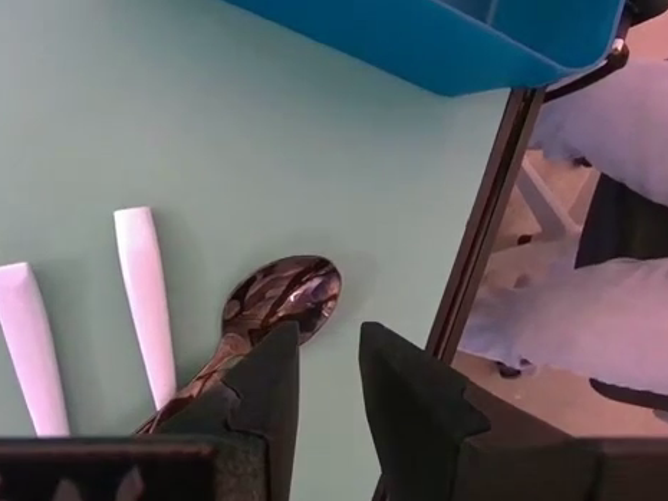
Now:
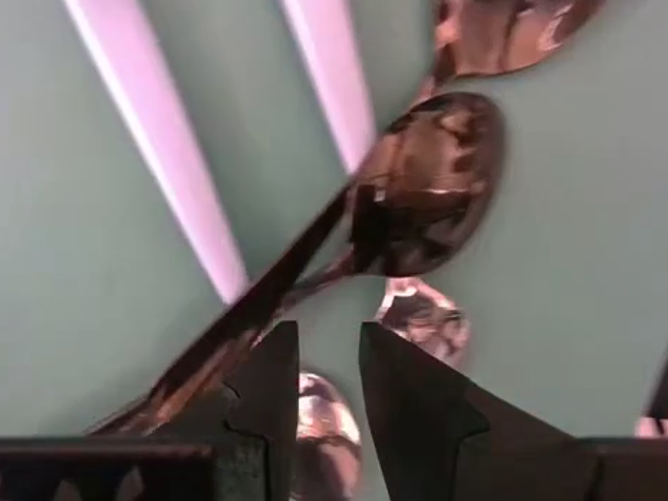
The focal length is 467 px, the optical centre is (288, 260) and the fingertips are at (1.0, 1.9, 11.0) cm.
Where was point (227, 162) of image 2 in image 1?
[78, 393]
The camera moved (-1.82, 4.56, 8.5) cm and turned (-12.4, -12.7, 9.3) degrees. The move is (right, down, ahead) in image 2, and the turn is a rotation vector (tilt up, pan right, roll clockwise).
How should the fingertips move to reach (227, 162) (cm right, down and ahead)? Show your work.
Match in image 1: (78, 393)
Lens distortion: small
Without the rotation = (78, 393) rotated by (12.4, 12.7, -9.3) degrees = (212, 304)
Parallax in y = 304 − 162 = 142 px
Pixels from centre = 304 − 260 = 44 px
Depth = (focal length × move down − pixels from centre × move ahead) ÷ parallax = (467 × 4.56 − 44 × 8.5) ÷ 142 = (2129.52 − 374) ÷ 142 = 1755.52 ÷ 142 = 12.4 cm
Right of the camera = (x − centre x) × depth ÷ focal length = (227 − 288) × 12.4 ÷ 467 = -1.6 cm
Down from the camera = (y − centre y) × depth ÷ focal length = (162 − 260) × 12.4 ÷ 467 = -2.6 cm
Offset = (right, down, depth) − fingertips = (-1.6, -2.6, 12.4) − (1.0, 1.9, 11.0) = (-2.6, -4.5, 1.4) cm
Between the fingers? no
